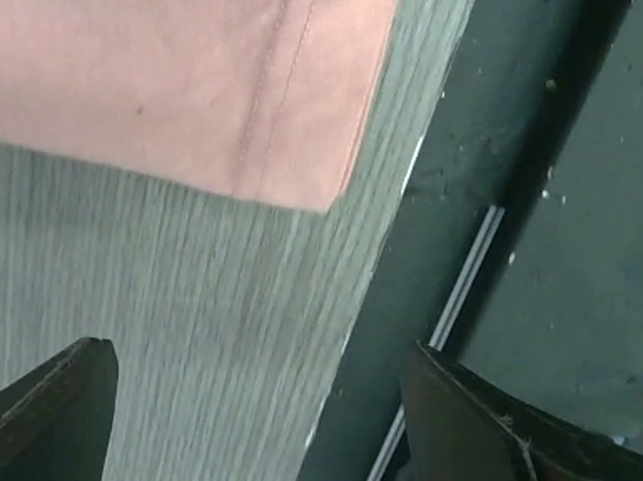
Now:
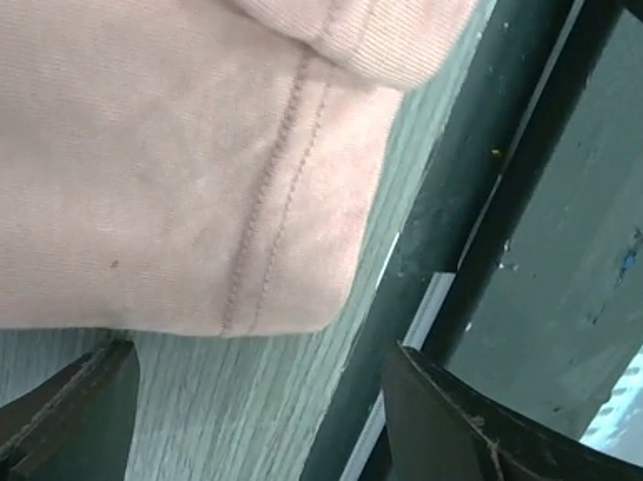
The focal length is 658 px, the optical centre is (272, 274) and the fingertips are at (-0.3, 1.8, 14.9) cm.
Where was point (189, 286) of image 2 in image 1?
[204, 143]
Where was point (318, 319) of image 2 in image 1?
[320, 192]
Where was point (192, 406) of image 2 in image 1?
[221, 279]
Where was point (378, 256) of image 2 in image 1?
[400, 159]
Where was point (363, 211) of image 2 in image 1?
[363, 92]
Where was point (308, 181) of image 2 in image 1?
[308, 56]
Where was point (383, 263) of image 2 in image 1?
[407, 167]
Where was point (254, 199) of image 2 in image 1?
[261, 69]
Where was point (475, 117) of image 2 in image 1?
[524, 45]
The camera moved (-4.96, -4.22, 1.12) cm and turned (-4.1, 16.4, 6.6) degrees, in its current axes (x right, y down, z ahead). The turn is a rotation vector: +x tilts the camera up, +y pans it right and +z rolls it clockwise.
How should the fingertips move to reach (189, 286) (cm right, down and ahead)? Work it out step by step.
In image 1: (204, 143)
Lens distortion: small
Without the rotation = (204, 143) rotated by (4.1, -16.4, -6.6) degrees = (-20, 102)
Disparity in x = -20 - 189 = -209 px
Pixels from centre = -20 - 272 = -292 px
Depth = (focal length * move right - pixels from centre * move ahead) / disparity = (658 * (-4.96) - (-292) * 1.12) / (-209) = (-3263.68 - (-327.04)) / (-209) = -2936.64 / (-209) = 14.1 cm
Right of the camera = (x - centre x) * depth / focal length = (189 - 272) * 14.1 / 658 = -1.8 cm
Down from the camera = (y - centre y) * depth / focal length = (286 - 274) * 14.1 / 658 = 0.3 cm
From the fingertips = (right, down, depth) - fingertips = (-1.8, 0.3, 14.1) - (-0.3, 1.8, 14.9) = (-1.5, -1.5, -0.8) cm
Between the fingers? maybe
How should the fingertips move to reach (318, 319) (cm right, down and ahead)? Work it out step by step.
In image 1: (320, 192)
Lens distortion: small
Without the rotation = (320, 192) rotated by (4.1, -16.4, -6.6) degrees = (116, 147)
Disparity in x = 116 - 318 = -202 px
Pixels from centre = 116 - 272 = -156 px
Depth = (focal length * move right - pixels from centre * move ahead) / disparity = (658 * (-4.96) - (-156) * 1.12) / (-202) = (-3263.68 - (-174.72)) / (-202) = -3088.96 / (-202) = 15.3 cm
Right of the camera = (x - centre x) * depth / focal length = (318 - 272) * 15.3 / 658 = 1.1 cm
Down from the camera = (y - centre y) * depth / focal length = (319 - 274) * 15.3 / 658 = 1.0 cm
From the fingertips = (right, down, depth) - fingertips = (1.1, 1.0, 15.3) - (-0.3, 1.8, 14.9) = (1.4, -0.8, 0.4) cm
Between the fingers? maybe
